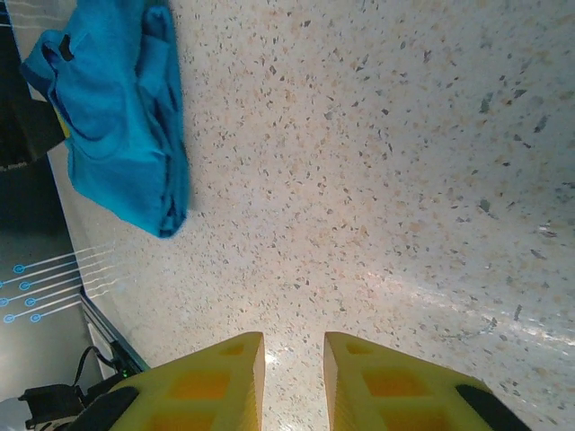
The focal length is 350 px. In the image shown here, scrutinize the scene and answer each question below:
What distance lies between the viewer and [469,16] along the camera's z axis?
10.3 centimetres

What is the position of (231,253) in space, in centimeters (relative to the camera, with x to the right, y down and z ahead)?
(-3.9, 2.4, 24.1)

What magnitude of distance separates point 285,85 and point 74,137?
251 mm

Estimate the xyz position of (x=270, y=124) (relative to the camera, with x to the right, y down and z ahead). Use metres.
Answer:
(-0.009, -0.048, 0.178)

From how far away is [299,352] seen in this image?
0.212m

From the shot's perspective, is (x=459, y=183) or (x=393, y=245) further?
(x=393, y=245)

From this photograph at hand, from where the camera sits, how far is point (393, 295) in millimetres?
150

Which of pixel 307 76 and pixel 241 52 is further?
pixel 241 52

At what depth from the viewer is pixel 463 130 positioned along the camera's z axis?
0.113m

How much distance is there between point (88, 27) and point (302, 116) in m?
0.165

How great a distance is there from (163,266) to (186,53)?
205 mm

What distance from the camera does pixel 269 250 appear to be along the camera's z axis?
20.7 centimetres

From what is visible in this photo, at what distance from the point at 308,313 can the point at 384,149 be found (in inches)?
4.09

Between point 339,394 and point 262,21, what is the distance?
16.1 centimetres

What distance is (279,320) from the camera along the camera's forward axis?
8.61 inches

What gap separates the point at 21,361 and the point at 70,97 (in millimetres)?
671

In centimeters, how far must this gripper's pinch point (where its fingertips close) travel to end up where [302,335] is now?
11.8

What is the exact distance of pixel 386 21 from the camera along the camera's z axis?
0.122m

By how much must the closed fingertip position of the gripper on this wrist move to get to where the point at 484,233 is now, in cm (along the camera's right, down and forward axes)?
(6.4, -3.0, 2.3)

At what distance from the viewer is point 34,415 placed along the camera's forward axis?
1.412 ft

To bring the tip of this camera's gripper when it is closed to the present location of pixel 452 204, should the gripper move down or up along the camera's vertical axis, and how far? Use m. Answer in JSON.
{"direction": "up", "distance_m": 0.040}

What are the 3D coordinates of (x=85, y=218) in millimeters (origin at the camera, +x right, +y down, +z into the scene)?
(-312, -1, 537)

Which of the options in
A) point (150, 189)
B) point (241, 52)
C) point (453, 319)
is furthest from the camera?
point (150, 189)

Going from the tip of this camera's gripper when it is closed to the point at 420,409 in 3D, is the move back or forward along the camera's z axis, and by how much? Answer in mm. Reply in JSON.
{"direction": "back", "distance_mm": 35}

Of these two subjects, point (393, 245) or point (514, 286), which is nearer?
point (514, 286)

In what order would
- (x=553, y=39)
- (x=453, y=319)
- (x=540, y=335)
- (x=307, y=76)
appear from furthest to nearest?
(x=307, y=76) → (x=453, y=319) → (x=540, y=335) → (x=553, y=39)

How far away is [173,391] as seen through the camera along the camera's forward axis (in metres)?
0.066
